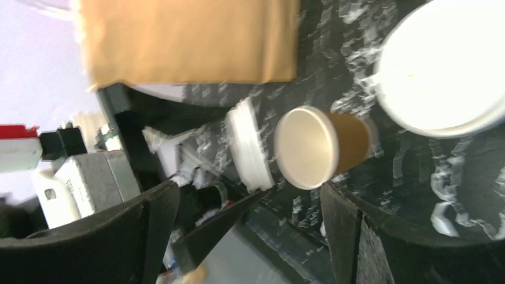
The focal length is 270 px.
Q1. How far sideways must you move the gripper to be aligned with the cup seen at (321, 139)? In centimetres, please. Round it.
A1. 7 centimetres to the right.

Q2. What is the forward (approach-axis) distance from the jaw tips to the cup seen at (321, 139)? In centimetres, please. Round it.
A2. Looks like 10 centimetres.

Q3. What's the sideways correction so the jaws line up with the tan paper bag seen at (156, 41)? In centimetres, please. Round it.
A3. Approximately 10 centimetres to the left.

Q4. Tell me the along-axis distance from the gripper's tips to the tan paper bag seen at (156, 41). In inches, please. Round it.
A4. Close to 8 inches.

